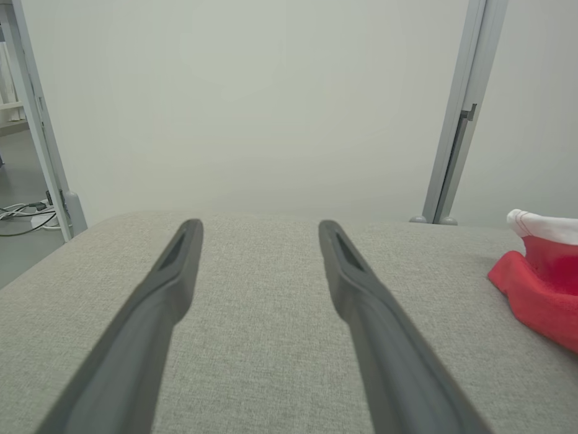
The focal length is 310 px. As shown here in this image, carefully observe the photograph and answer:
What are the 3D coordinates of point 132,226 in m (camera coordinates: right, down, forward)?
(-0.239, 0.015, 0.450)

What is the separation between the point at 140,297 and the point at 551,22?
0.812 m

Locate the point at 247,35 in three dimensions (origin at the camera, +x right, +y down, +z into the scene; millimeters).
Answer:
(-86, -381, 617)

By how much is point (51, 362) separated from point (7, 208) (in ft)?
4.719

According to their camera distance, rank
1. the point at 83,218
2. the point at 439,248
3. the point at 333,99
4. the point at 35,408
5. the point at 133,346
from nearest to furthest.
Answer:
the point at 133,346, the point at 35,408, the point at 439,248, the point at 333,99, the point at 83,218

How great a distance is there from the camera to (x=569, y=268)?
0.892 feet

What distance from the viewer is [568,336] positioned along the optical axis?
0.234 m

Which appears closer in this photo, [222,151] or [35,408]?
[35,408]

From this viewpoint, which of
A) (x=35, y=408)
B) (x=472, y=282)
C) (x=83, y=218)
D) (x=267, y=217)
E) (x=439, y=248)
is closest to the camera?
(x=35, y=408)

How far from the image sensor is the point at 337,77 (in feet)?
2.092

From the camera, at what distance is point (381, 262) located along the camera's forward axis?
1.167 feet

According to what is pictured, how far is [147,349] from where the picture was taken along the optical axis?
0.061 metres

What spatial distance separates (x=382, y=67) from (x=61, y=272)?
653mm

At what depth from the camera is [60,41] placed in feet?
2.158

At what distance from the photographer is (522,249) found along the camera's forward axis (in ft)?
1.287

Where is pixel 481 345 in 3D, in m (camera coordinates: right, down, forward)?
(0.156, 0.104, 0.254)

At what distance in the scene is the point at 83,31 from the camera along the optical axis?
64.2 centimetres

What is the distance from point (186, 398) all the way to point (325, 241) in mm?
183

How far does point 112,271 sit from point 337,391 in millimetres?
271

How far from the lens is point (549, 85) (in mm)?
605

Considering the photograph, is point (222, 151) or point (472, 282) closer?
point (472, 282)

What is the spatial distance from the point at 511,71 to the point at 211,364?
29.13 inches

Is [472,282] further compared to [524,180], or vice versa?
[524,180]
